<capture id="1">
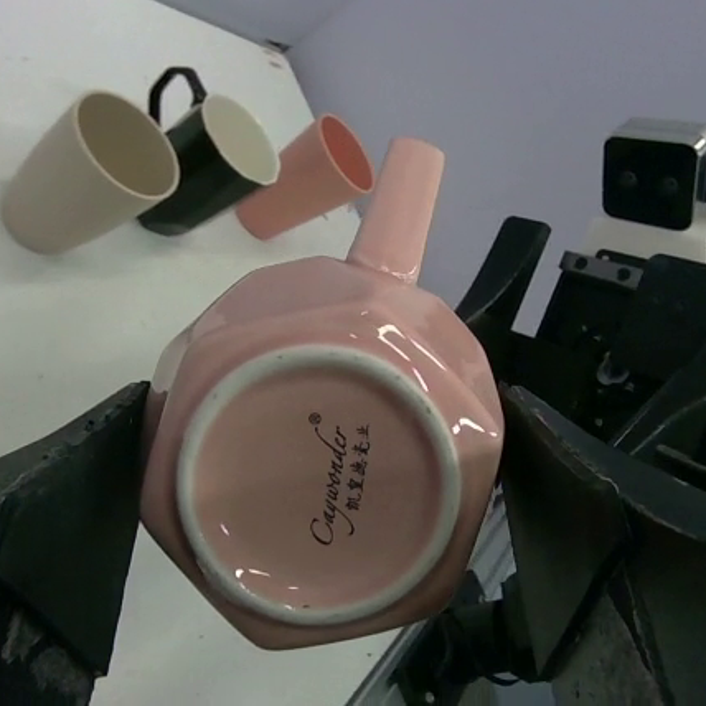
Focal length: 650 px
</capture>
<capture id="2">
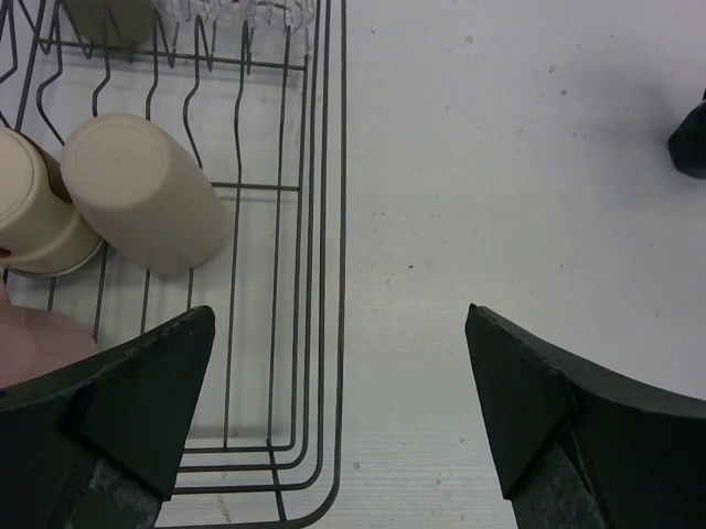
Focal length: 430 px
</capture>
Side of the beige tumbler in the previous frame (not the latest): left.
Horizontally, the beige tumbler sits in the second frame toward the left.
